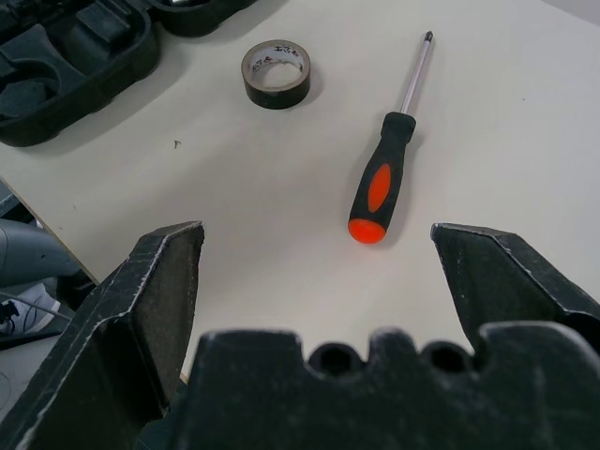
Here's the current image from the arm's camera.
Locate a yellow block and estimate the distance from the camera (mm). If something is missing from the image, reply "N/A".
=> N/A
Is point (49, 88) nearer than 100 millimeters to the camera or not? Yes or no?
=> no
Need depth of point (80, 229) from the camera.
=> approximately 240 millimeters
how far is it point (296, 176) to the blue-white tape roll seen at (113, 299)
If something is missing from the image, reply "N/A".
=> N/A
